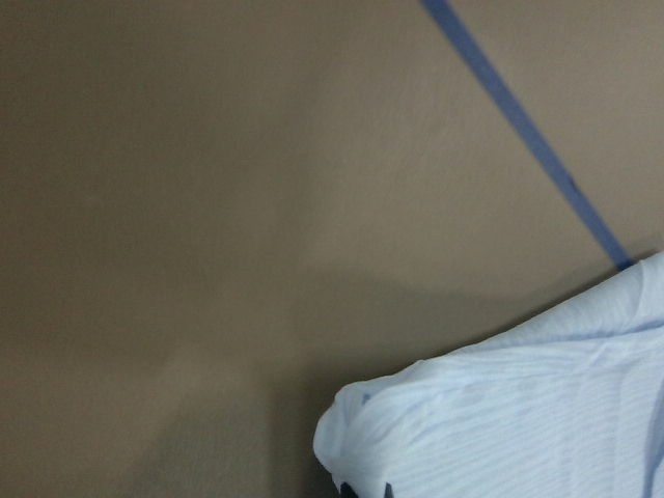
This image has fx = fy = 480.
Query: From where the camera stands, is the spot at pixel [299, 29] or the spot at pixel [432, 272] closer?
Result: The spot at pixel [299, 29].
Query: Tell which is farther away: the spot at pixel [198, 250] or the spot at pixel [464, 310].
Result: The spot at pixel [464, 310].
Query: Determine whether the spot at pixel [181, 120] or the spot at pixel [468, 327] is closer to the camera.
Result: The spot at pixel [181, 120].
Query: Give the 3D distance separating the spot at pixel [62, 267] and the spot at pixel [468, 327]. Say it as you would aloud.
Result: Six inches.
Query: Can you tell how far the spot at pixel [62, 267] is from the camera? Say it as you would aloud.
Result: Six inches.
